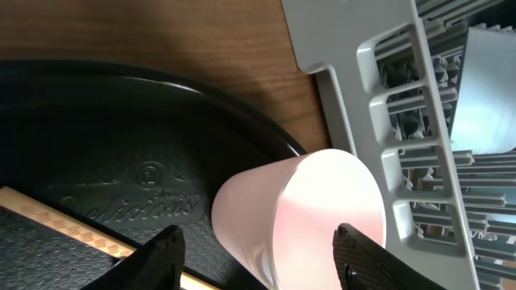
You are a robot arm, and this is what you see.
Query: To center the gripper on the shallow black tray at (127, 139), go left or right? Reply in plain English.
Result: Pretty sure it's left.
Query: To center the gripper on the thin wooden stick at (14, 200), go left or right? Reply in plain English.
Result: Pretty sure it's left.
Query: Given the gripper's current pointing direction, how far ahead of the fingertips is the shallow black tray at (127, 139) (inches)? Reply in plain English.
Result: About 2.6 inches.
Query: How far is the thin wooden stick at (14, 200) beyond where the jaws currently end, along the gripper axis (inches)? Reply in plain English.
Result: The thin wooden stick at (14, 200) is 1.0 inches ahead.
